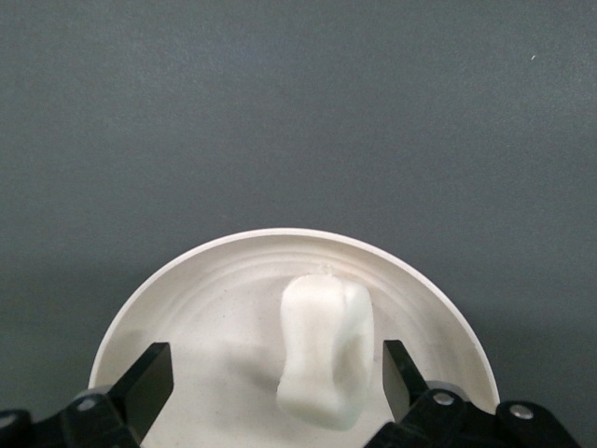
**Tell me how far into the scene the plate @ x=187, y=280 sits, measured from the camera. Round it.**
18 cm

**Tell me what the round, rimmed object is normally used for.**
It is normally used for holding or serving food.

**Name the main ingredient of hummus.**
Chickpeas

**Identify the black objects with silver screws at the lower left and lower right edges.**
They are the fingers of a gripper.

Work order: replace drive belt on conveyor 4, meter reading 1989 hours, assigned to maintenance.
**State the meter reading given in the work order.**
1989 hours

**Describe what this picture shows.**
A smooth white lumpy object sits on an off-white round plate on a dark grey surface, between two black gripper fingers.

